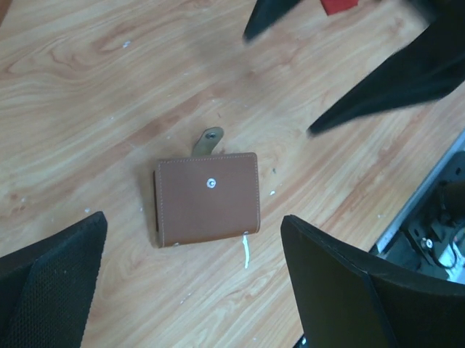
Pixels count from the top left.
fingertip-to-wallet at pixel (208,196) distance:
0.143 m
